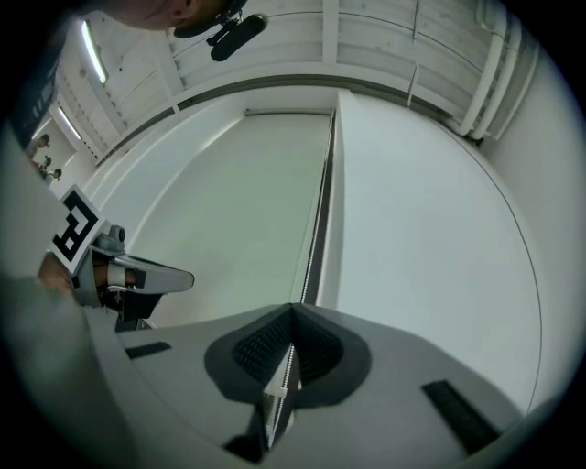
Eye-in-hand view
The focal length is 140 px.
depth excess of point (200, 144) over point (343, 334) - 56.6 cm
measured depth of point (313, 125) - 73.8 cm
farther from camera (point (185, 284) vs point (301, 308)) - Point (185, 284)
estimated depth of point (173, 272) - 13.4 cm
